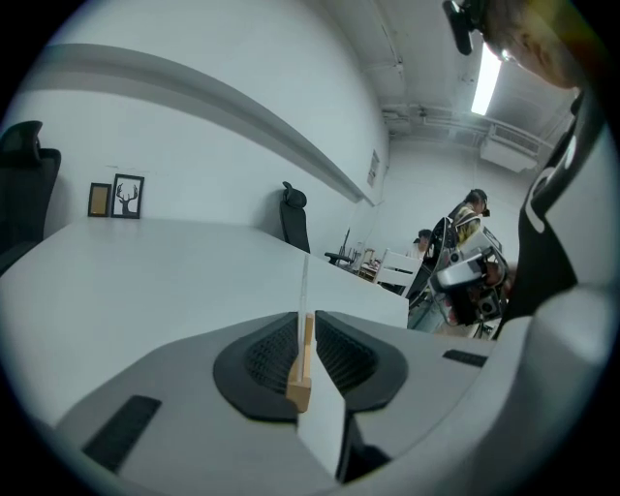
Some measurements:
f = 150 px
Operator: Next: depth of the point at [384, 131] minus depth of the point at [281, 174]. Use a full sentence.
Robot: The point at [384, 131] is farther from the camera than the point at [281, 174] by 3.3 ft.
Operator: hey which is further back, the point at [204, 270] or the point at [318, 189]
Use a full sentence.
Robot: Of the point at [204, 270] and the point at [318, 189], the more distant from the viewpoint is the point at [318, 189].
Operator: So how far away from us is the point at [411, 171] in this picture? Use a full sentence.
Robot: From the look of it, the point at [411, 171] is 7.4 ft from the camera.
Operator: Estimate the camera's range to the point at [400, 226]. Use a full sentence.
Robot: From the lens, the point at [400, 226] is about 7.9 ft away.
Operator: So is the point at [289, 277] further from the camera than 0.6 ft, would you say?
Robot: yes
